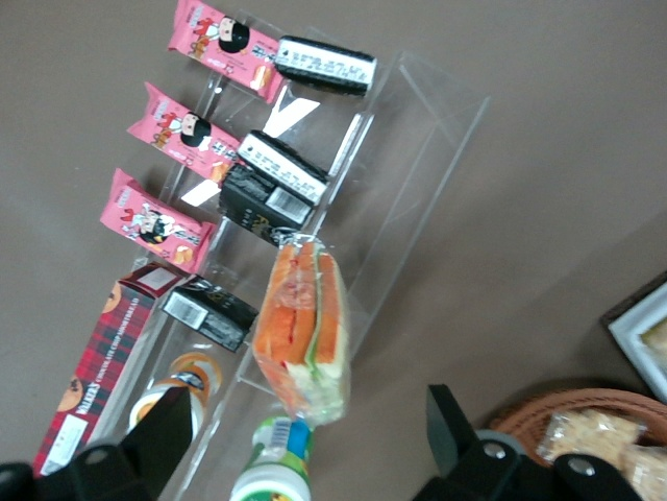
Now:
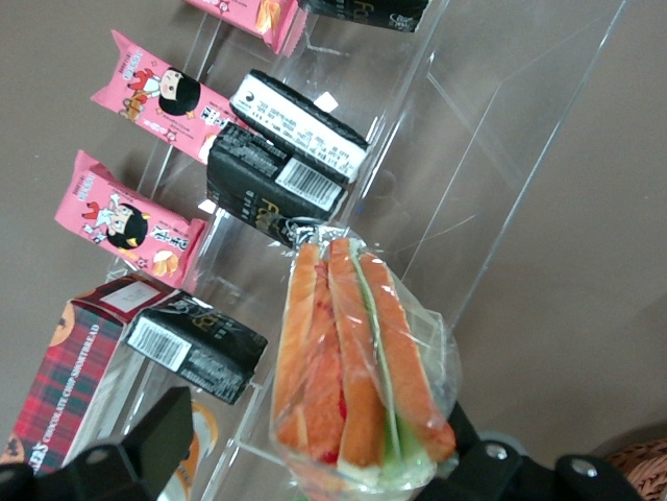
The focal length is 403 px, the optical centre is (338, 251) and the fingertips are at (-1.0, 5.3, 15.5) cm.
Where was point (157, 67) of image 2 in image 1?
[180, 111]
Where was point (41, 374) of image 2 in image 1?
[96, 333]
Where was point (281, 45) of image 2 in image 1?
[271, 97]
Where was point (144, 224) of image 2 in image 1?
[167, 226]
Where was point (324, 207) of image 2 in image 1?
[298, 221]
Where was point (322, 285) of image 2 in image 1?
[292, 273]
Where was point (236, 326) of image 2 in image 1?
[236, 300]
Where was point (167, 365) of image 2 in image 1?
[190, 325]
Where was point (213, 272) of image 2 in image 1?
[218, 262]
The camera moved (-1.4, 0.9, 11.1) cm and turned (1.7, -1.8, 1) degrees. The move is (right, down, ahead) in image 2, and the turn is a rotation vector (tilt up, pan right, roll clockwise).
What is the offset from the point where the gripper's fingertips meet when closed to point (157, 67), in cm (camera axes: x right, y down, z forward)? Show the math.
Match in image 1: (180, 111)
Lens distortion: small
Corrected for the turn = (180, 111) rotated by (-1.7, 1.8, -1) degrees = (194, 128)
Parallax in y = 128 − 67 = 61 px
Pixels from centre = 128 − 251 = -123 px
Depth = (focal length × move down − pixels from centre × move ahead) / parallax = (403 × 0.9 − (-123) × 11.1) / 61 = (362.7 − (-1365.3)) / 61 = 1728 / 61 = 28.3 cm
Right of the camera ≈ -12.9 cm
Down from the camera ≈ -13.1 cm
From the fingertips = (right, down, depth) − fingertips = (-12.9, -13.1, 28.3) − (-1.0, 5.3, 15.5) = (-11.9, -18.4, 12.8) cm
Between the fingers? no
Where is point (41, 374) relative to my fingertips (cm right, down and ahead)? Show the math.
Match in image 1: (96, 333)
Lens distortion: small
Corrected for the turn = (96, 333) rotated by (-1.7, 1.8, -1) degrees = (113, 348)
Parallax in x = 113 − 41 = 72 px
Pixels from centre = 113 − 338 = -225 px
Depth = (focal length × move right − pixels from centre × move ahead) / parallax = (403 × (-1.4) − (-225) × 11.1) / 72 = (-564.2 − (-2497.5)) / 72 = 1933.3 / 72 = 26.9 cm
Right of the camera ≈ -20.1 cm
Down from the camera ≈ 8.3 cm
From the fingertips = (right, down, depth) − fingertips = (-20.1, 8.3, 26.9) − (-1.0, 5.3, 15.5) = (-19.1, 3.0, 11.4) cm
Between the fingers? no
